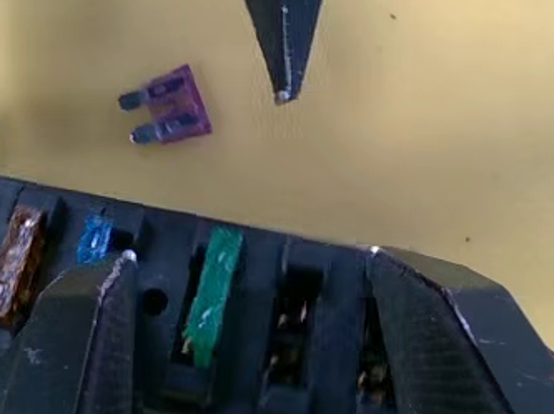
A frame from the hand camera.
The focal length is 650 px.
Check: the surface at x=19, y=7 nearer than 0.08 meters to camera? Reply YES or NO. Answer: NO
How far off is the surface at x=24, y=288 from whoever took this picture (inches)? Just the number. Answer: 4.2
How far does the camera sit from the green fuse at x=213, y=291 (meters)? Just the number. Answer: 0.111
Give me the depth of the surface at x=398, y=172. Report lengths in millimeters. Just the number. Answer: 157
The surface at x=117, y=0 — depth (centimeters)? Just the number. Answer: 16.7
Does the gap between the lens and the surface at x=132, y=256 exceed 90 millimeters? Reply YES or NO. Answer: YES
